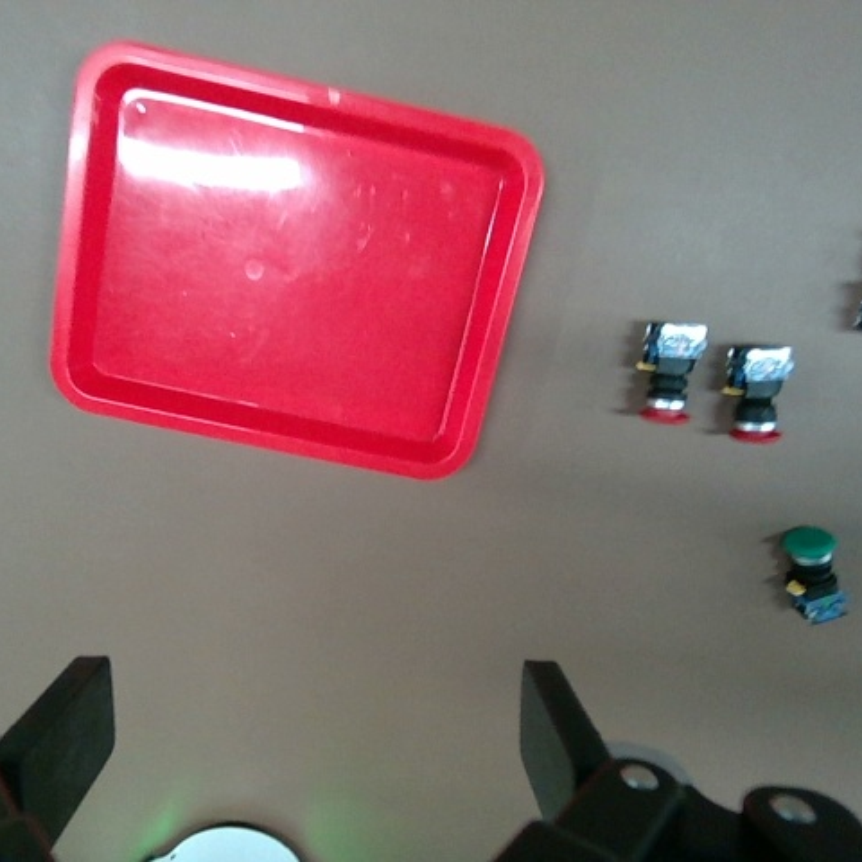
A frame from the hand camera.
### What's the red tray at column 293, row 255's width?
33.1 cm

